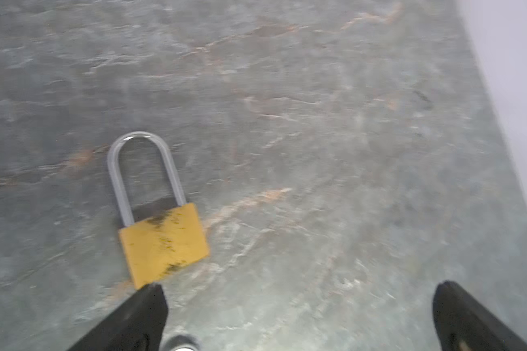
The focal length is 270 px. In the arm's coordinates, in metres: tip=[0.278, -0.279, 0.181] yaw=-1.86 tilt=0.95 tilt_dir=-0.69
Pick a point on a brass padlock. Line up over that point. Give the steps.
Brass padlock: at (163, 238)
Where the gripper would land: (196, 280)
Offset right in the picture ≈ -0.031 m
Offset up in the picture ≈ 0.029 m
Picture right, in the arm's axes = (cos(yaw), sin(yaw)) = (cos(-1.86), sin(-1.86)) = (-0.285, -0.958)
Picture up, in the arm's axes = (-sin(yaw), cos(yaw)) = (0.958, -0.285)
Move = offset right × picture right + offset up × picture up = -0.031 × (-0.285, -0.958) + 0.029 × (0.958, -0.285) = (0.037, 0.021) m
Target = tip + move = (0.278, -0.279) + (0.037, 0.021) = (0.315, -0.258) m
Distance to move = √(0.037² + 0.021²) = 0.043 m
Lined up to begin with (within 0.02 m)? 0.043 ≥ 0.02, so no
